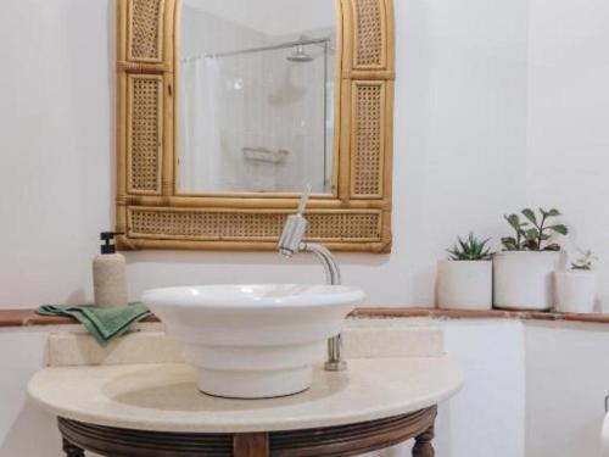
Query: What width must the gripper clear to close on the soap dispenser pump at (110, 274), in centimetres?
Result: 7 centimetres
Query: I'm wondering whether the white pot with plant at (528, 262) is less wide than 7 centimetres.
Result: no
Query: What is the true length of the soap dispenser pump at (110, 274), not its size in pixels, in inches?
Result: 7 inches
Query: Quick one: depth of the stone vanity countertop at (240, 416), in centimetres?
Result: 157 centimetres
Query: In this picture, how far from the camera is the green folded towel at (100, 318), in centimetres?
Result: 190 centimetres
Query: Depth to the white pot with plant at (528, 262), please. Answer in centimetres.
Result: 208 centimetres
